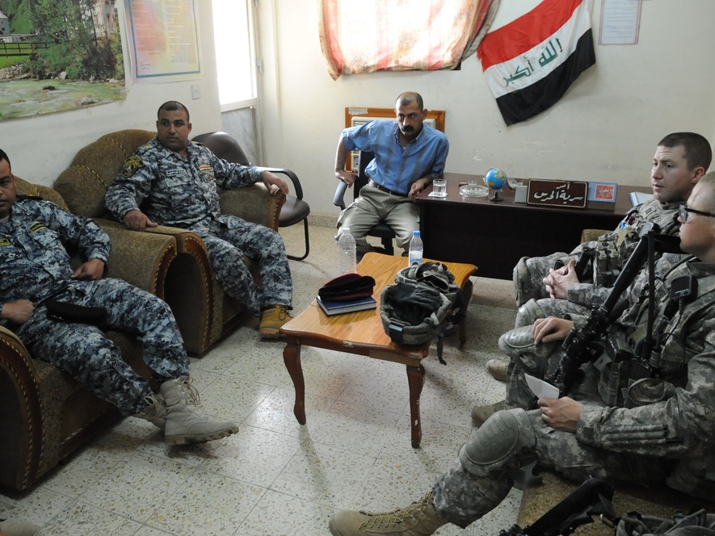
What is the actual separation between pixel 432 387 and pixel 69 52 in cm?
251

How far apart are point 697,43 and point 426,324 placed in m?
3.00

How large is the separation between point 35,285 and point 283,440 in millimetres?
1163

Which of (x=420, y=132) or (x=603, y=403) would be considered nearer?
(x=603, y=403)

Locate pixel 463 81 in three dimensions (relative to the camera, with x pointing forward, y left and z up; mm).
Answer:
(4340, -769, 1360)

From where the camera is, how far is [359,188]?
411 cm

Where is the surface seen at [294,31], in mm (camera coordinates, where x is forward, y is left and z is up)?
(4718, 500, 1873)

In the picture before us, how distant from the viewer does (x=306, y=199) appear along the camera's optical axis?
202 inches

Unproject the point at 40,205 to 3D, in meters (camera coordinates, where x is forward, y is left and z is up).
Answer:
(2.54, 1.36, 0.27)

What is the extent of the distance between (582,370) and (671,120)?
9.45 feet

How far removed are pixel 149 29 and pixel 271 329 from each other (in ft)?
6.56

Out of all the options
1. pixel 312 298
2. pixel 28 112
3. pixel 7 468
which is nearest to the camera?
pixel 7 468

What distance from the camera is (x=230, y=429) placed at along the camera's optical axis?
2239mm

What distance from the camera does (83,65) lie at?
10.4 feet

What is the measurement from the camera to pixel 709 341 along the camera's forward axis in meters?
1.35

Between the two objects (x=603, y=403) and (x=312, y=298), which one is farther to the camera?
(x=312, y=298)

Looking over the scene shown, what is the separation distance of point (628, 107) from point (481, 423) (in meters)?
2.71

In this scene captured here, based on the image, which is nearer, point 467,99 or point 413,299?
point 413,299

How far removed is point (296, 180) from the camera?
398 cm

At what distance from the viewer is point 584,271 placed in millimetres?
2633

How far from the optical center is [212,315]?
2981 millimetres

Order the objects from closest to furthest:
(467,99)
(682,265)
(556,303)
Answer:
(682,265) → (556,303) → (467,99)

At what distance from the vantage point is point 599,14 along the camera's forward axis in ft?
12.9
